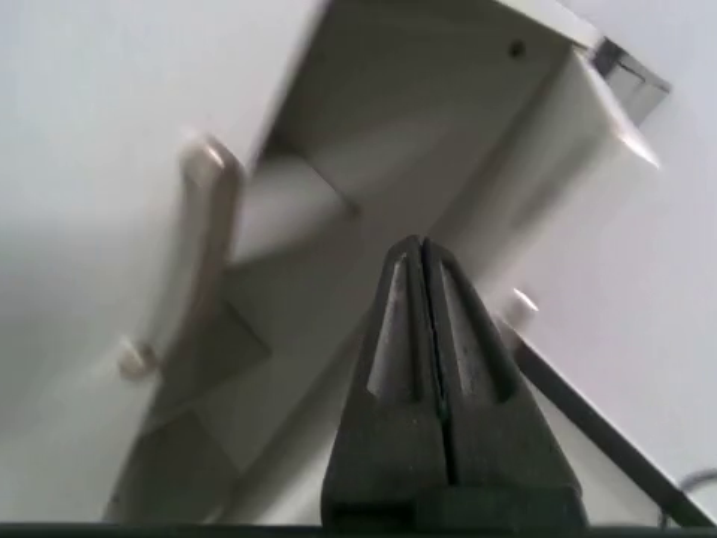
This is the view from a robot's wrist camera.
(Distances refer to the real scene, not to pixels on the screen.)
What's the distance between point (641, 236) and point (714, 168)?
around 14.1 centimetres
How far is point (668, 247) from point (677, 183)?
around 10.2 centimetres
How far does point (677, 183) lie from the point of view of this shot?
around 72.9 centimetres
